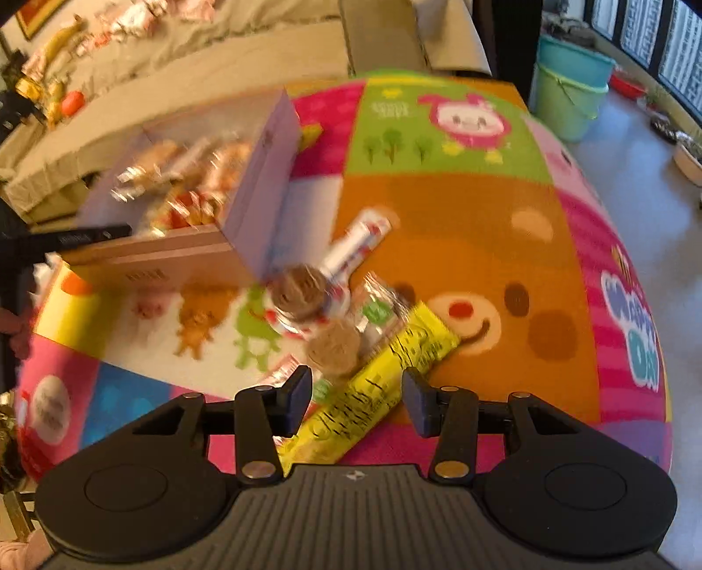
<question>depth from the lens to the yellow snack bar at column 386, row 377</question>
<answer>170mm</answer>
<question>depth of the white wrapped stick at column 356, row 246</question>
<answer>235mm</answer>
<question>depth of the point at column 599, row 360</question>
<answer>172mm</answer>
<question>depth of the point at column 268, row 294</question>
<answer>236mm</answer>
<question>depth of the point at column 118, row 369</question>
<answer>220mm</answer>
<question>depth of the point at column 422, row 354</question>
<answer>179mm</answer>
